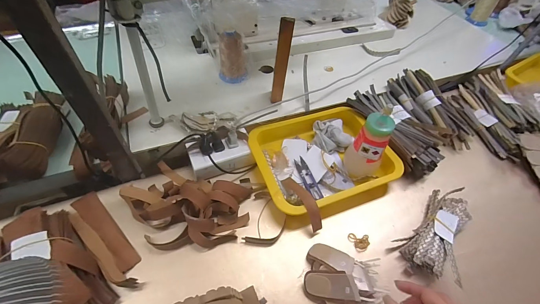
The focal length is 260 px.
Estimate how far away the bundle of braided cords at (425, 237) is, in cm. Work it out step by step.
Edges: (461, 187), (461, 288)
Physical span ≈ 16.8 cm
Span in pixels = 288 - 187 = 101 px
Depth = focal length · physical span / span in pixels = 260 · 16.8 / 101 = 43.2 cm
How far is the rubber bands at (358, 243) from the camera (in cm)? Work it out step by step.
Edges: (347, 237), (368, 237)
Physical span ≈ 3.6 cm
Span in pixels = 368 - 347 = 21 px
Depth = focal length · physical span / span in pixels = 260 · 3.6 / 21 = 44.6 cm
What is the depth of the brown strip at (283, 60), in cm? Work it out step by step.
Edges: (288, 17), (276, 102)
Physical span ≈ 16.9 cm
Span in pixels = √((288 - 276)² + (102 - 17)²) = 86 px
Depth = focal length · physical span / span in pixels = 260 · 16.9 / 86 = 51.1 cm
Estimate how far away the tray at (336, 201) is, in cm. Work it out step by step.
Edges: (274, 205), (399, 157)
Physical span ≈ 26.2 cm
Span in pixels = √((399 - 274)² + (205 - 157)²) = 134 px
Depth = focal length · physical span / span in pixels = 260 · 26.2 / 134 = 50.8 cm
